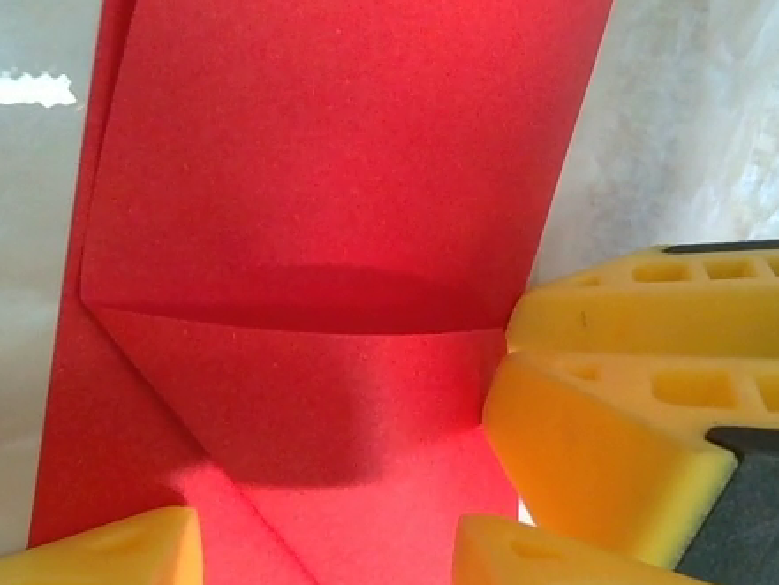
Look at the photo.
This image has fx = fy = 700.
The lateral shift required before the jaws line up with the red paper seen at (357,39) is 0.003 meters right.
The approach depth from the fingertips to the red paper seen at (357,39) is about 0.025 meters.
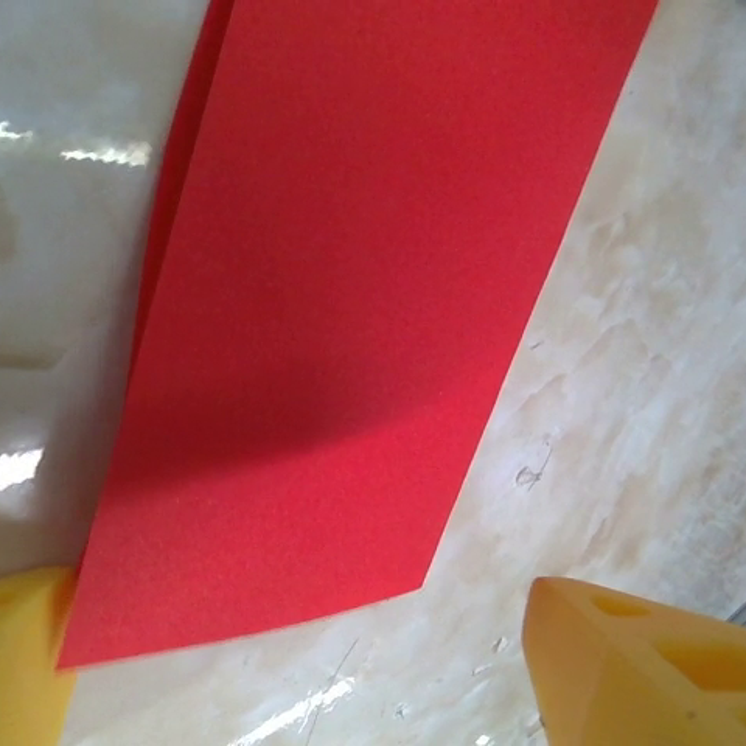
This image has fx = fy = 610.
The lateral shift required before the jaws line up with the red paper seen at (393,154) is 0.014 meters right.
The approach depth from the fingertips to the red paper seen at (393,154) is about 0.037 meters.
